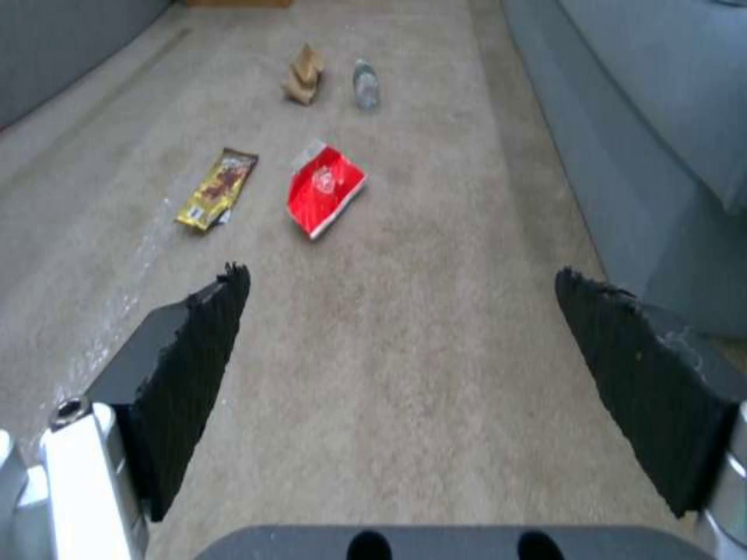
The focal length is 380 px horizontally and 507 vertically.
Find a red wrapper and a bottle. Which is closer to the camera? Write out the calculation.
Red wrapper: at (327, 181), depth ≈ 64.4 cm
Bottle: at (364, 76), depth ≈ 85.3 cm
Depths: 64.4 < 85.3
Closer: red wrapper
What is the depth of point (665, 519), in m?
0.36
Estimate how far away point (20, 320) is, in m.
0.52
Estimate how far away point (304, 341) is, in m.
0.49
